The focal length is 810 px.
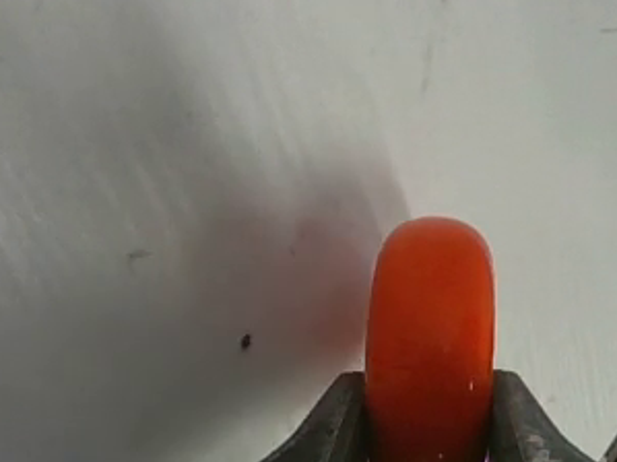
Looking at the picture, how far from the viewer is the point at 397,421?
0.383ft

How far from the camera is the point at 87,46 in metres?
0.115

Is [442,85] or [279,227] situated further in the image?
[442,85]

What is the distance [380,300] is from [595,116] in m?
0.125

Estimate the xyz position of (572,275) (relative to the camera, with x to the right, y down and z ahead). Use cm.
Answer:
(7.4, 1.2, 21.9)

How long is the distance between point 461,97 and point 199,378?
0.082 meters

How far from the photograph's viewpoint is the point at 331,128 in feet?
0.483

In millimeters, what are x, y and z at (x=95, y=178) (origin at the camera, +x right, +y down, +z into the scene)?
(-29, -7, 117)

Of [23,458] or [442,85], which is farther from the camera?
[442,85]

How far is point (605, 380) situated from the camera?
24.5cm

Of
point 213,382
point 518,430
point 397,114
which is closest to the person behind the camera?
point 518,430

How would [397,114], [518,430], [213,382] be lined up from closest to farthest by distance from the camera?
[518,430] → [213,382] → [397,114]

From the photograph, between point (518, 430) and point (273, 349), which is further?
point (273, 349)

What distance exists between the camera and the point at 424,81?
16.3 cm

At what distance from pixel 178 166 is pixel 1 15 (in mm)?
31

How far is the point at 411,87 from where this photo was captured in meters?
0.161

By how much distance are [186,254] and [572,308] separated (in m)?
0.133

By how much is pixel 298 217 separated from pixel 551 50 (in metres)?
0.091

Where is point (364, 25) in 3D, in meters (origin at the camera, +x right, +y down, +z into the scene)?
(0.011, -0.037, 0.149)

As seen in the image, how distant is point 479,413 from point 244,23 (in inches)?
2.78

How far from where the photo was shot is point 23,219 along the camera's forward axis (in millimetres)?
111

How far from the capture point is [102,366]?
0.122 m

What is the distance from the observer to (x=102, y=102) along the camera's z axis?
4.60 inches
